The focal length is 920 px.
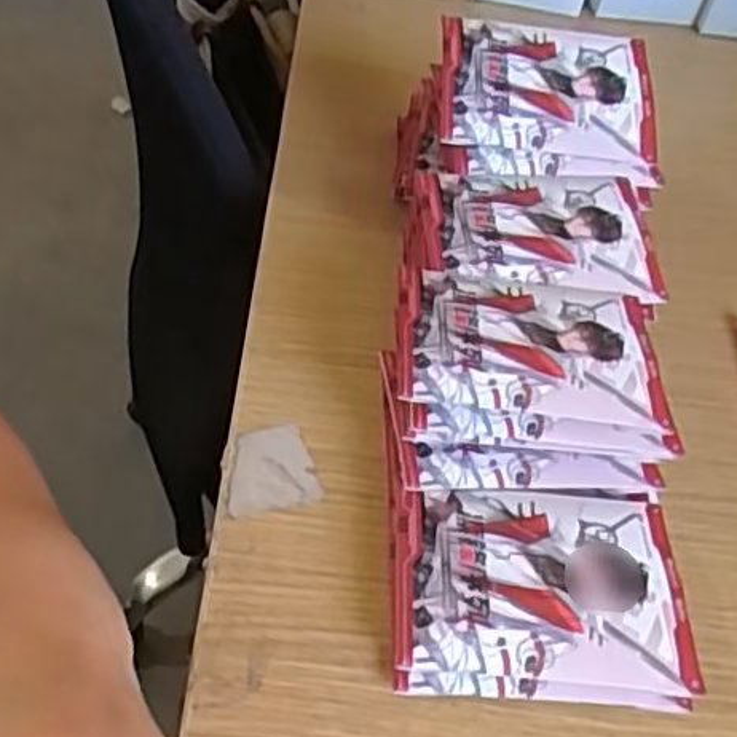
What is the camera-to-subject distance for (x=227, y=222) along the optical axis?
0.647 m

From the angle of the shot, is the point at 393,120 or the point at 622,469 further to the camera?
the point at 393,120

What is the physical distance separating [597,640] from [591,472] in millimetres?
69

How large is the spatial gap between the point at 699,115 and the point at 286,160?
0.943 feet

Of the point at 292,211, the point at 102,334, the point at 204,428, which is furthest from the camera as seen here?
the point at 102,334

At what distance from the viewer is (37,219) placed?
1595 millimetres

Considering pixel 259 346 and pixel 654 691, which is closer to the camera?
pixel 654 691

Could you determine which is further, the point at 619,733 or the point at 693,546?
the point at 693,546

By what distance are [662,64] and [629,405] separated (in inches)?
16.18

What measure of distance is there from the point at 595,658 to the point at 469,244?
0.177 meters

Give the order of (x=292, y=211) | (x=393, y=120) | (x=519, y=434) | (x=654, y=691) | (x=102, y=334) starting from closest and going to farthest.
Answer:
(x=654, y=691) → (x=519, y=434) → (x=292, y=211) → (x=393, y=120) → (x=102, y=334)

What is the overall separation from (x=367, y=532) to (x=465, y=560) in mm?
43

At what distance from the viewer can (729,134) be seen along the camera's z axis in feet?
1.971

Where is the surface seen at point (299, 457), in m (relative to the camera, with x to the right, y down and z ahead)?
(-0.028, 0.036, 0.374)

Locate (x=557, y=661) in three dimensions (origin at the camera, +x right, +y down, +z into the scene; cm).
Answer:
(6.2, 9.7, 31.2)

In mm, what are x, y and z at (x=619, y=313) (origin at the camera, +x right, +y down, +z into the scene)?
(101, -23, 382)

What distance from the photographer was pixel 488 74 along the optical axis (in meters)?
0.439

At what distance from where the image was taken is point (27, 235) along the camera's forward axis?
5.244ft

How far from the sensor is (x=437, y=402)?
13.37 inches

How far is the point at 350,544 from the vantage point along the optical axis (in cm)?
35.0

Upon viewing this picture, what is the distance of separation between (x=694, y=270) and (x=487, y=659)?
0.878 feet

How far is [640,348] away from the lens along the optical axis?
372 millimetres

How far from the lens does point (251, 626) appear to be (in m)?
0.322
